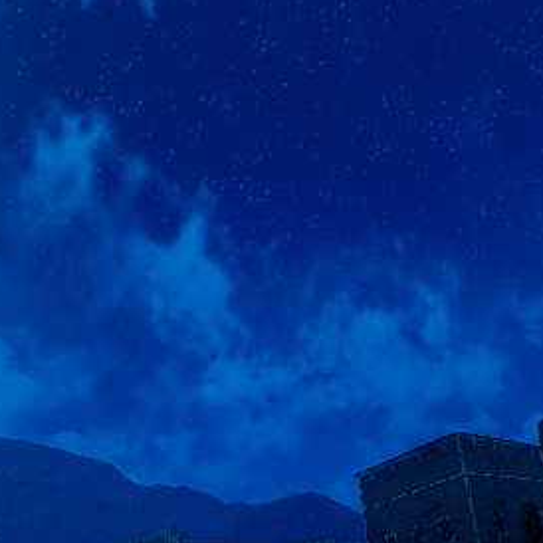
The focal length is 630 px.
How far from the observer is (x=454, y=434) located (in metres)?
32.3

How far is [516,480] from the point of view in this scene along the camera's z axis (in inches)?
1322

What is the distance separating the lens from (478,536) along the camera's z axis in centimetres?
2960

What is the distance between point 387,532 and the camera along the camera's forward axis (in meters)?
34.7

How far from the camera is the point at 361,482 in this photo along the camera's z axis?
37.5 meters

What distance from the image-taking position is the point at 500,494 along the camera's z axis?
3215cm

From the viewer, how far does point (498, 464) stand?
3329cm

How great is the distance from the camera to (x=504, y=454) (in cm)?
3407
